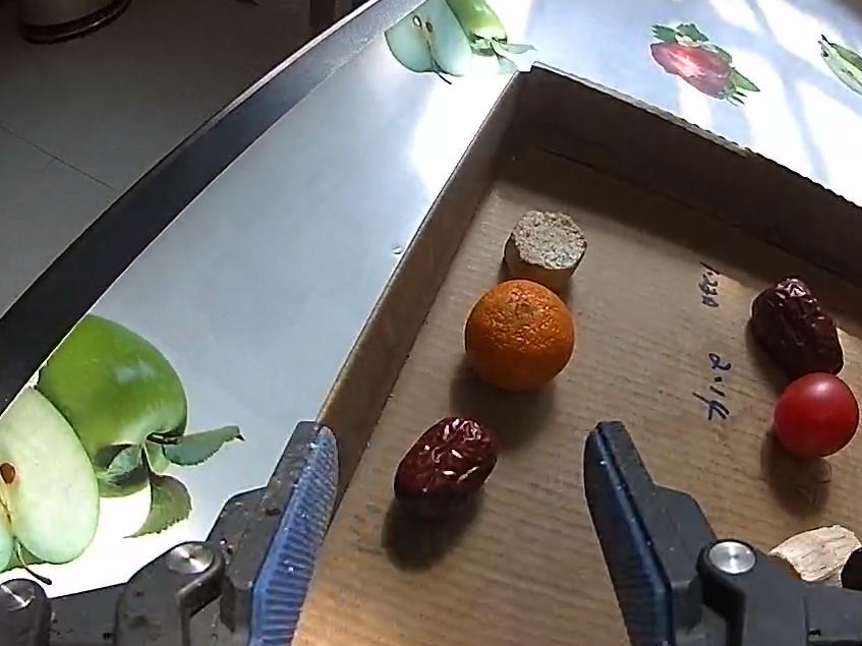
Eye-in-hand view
Operator: Do you know how wide the wrinkled red date located at <450, 461> is? Roughly is fine. Answer in a sentence.
Robot: The span of the wrinkled red date located at <450, 461> from edge to edge is 28 millimetres.
Operator: 60 millimetres: is the orange located at <517, 333> wider than that? Return a boolean.
Robot: false
Operator: How far is the wrinkled red date located at <450, 461> from me, looking through this camera? Roughly is fine. Answer in a sentence.
Robot: Measured from the camera, the wrinkled red date located at <450, 461> is 158 millimetres away.
